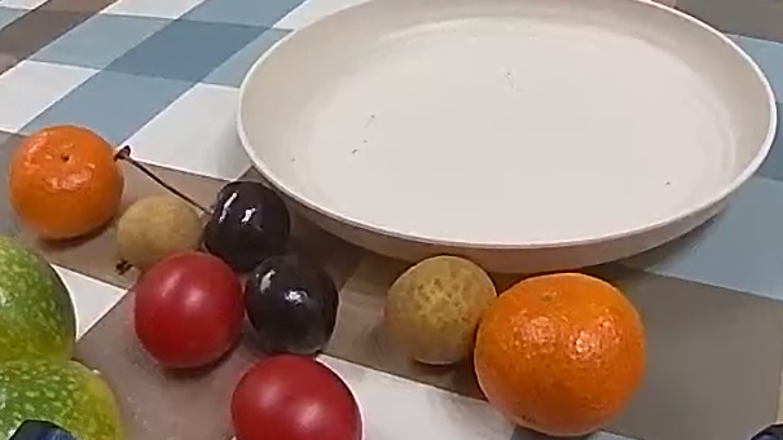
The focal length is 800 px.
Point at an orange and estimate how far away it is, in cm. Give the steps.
Position in the image: (561, 352)
Endpoints: (471, 355), (645, 355)
Size in pixels = 645 − 471 = 174 px
Physical size ≈ 4.5 cm
Distance = focal length × physical size / size in pixels = 800 × 4.5 / 174 = 20.7 cm
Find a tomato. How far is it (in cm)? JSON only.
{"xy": [295, 417], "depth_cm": 19.1}
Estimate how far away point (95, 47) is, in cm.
45.8
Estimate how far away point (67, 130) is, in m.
0.297
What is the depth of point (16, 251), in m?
0.218
